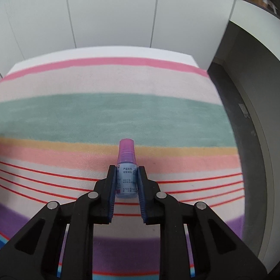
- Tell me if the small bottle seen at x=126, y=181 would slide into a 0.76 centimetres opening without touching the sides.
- No
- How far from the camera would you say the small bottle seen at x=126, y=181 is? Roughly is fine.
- 11 centimetres
